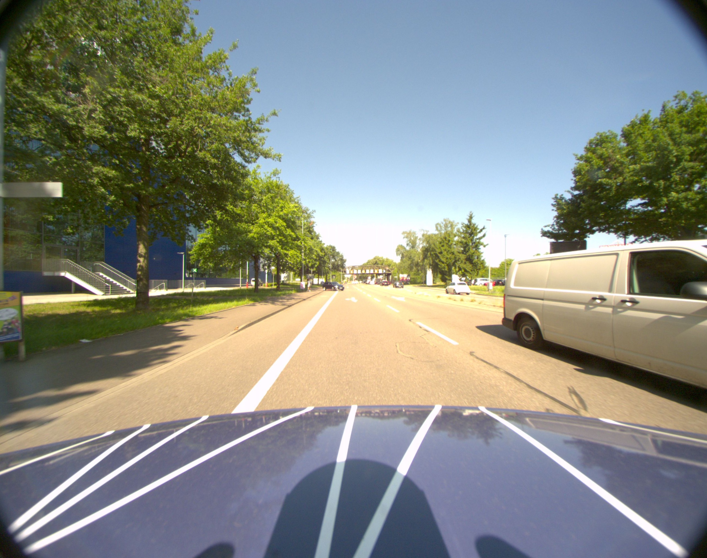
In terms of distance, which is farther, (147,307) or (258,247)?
(258,247)

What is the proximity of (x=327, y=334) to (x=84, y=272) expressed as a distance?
78.8ft

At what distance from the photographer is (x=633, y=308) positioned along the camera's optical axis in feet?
10.6

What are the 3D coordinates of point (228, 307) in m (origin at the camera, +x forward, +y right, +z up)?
(13.02, -6.64, -1.33)

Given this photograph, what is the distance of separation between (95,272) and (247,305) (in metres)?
18.7

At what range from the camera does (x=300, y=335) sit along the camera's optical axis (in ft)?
24.7

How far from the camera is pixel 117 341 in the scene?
254 inches

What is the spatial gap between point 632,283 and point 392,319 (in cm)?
689

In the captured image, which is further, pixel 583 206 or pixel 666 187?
pixel 583 206

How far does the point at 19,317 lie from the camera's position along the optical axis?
4.45m

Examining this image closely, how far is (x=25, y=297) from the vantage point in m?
17.5

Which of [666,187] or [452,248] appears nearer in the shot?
[666,187]

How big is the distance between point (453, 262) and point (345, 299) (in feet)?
125

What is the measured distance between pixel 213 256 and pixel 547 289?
30.0 meters

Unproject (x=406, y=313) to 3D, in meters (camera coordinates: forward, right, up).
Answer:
(11.88, 2.46, -1.51)

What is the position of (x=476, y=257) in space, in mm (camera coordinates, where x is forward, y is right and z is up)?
(43050, 20996, 4234)

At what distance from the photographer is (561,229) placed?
2059 centimetres

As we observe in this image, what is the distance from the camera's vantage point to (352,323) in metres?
9.47

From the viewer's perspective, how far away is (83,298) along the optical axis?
59.1 ft

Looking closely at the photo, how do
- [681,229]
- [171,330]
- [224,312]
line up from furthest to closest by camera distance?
[681,229]
[224,312]
[171,330]

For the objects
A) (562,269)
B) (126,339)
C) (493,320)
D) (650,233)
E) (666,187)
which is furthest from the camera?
(650,233)

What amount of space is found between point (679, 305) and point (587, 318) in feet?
2.98

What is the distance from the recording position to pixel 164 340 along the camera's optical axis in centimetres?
668
